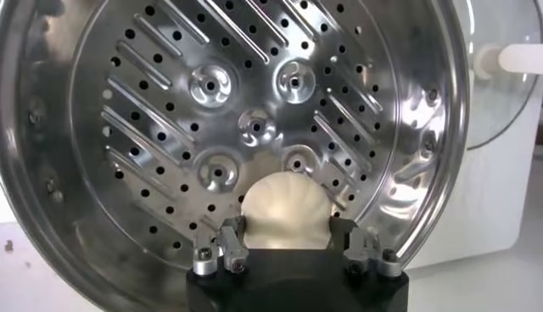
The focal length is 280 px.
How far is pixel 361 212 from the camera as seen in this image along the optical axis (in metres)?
0.279

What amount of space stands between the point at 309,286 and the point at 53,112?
193 mm

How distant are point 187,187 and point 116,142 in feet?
0.218

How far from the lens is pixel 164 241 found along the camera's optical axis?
24.4 cm

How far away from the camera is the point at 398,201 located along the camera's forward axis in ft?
0.815

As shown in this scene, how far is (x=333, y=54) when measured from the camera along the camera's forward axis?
24.6 centimetres

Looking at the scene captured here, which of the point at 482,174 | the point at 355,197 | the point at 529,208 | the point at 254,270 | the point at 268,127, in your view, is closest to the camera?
the point at 254,270

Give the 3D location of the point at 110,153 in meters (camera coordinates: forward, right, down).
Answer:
(0.219, -0.130, -0.003)

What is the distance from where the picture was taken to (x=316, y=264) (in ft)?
0.497

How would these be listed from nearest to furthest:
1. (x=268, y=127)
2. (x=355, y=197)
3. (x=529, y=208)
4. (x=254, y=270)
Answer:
(x=254, y=270)
(x=268, y=127)
(x=355, y=197)
(x=529, y=208)

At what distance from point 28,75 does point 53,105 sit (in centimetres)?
2.9

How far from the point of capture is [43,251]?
15.3 centimetres

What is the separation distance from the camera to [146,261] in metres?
0.229

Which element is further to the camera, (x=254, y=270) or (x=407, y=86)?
(x=407, y=86)

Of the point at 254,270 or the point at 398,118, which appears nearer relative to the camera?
the point at 254,270

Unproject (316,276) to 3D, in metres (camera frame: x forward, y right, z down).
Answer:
(0.142, 0.021, 0.061)

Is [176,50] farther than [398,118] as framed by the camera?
No

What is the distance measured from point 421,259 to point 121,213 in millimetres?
531

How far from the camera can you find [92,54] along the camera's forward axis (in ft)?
0.649

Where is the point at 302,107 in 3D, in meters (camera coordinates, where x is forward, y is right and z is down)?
(0.250, 0.025, -0.045)

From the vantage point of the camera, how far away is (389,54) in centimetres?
25.6

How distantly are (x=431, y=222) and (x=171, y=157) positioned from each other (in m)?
0.217

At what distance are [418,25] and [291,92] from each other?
0.363 feet
